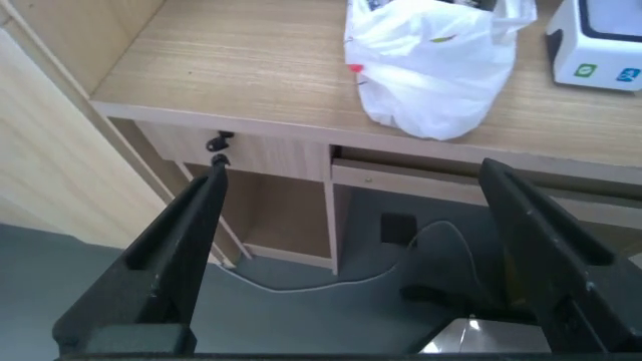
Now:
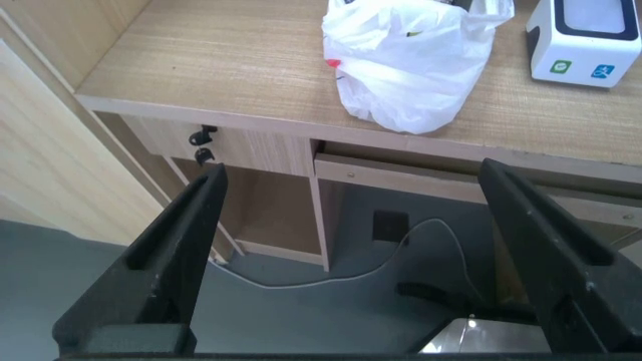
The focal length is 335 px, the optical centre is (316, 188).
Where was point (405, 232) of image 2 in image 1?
[413, 234]
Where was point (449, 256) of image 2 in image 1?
[458, 258]
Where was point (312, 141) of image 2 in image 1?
[330, 147]
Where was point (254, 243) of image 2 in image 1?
[262, 247]
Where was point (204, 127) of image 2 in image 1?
[221, 133]
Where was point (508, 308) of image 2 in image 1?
[518, 311]
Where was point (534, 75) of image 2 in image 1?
[557, 79]
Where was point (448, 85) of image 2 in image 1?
[476, 91]
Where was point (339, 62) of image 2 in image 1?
[362, 67]
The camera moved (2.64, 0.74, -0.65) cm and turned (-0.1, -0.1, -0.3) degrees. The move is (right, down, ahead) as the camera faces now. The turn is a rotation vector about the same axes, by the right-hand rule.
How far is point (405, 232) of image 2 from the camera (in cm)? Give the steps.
Match in image 1: (413, 234)
Lens distortion: small
With the camera's turn undone = (413, 234) rotated by (0.1, 0.1, 0.3) degrees = (413, 234)
Shift in x = 413 - 405 = 8 px, too small to triangulate
Depth by eye ~ 104.8 cm
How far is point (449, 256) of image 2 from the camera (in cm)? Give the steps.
Match in image 1: (458, 258)
Lens distortion: small
With the camera's turn undone = (458, 258) rotated by (0.1, 0.1, 0.3) degrees = (458, 258)
Shift in x = 458 - 449 = 9 px, too small to triangulate
Depth by eye ~ 100.9 cm
